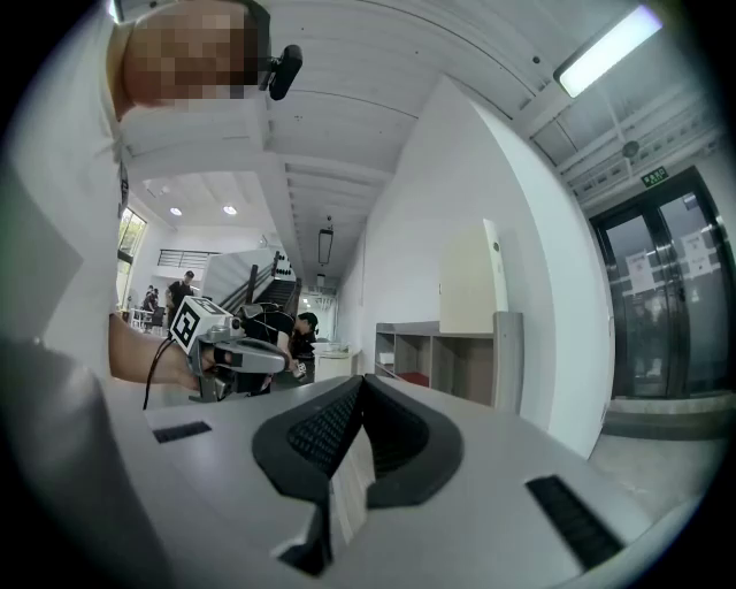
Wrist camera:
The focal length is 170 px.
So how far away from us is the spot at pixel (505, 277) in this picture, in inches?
~17.7 inches
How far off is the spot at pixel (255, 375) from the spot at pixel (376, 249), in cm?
~176.2 centimetres
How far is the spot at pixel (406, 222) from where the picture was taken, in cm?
~118.6 centimetres
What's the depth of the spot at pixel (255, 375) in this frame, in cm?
~22.4 centimetres
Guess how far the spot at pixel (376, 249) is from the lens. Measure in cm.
~186.5 centimetres
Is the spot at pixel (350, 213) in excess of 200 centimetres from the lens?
Yes
